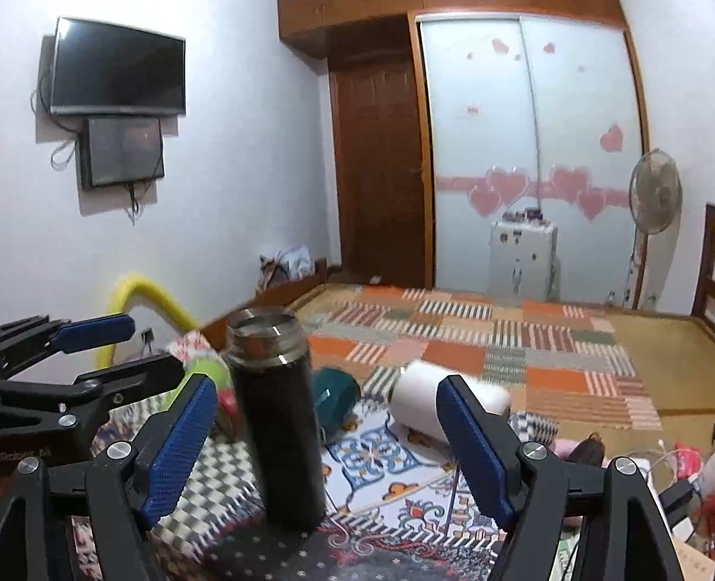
From the lens, pixel 334,2 is about 1.86 m away.
Measured in 3D, the distance from pixel 248,51 to the cup at 279,426 is 2.38 m.
The camera sees the cup at 279,426 at a depth of 0.23 m.
The range from the camera to pixel 248,51 is 1.80 m.
The camera is separated from pixel 303,239 by 2.75 m.
Pixel 574,87 lies at roughly 1.57 m from the camera.
